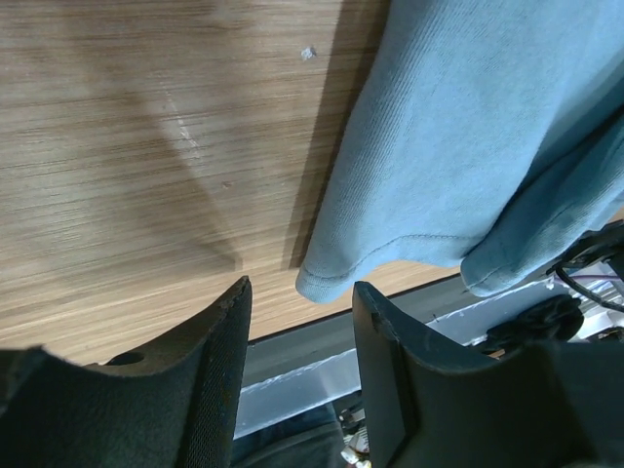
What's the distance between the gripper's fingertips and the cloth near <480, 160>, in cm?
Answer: 7.6
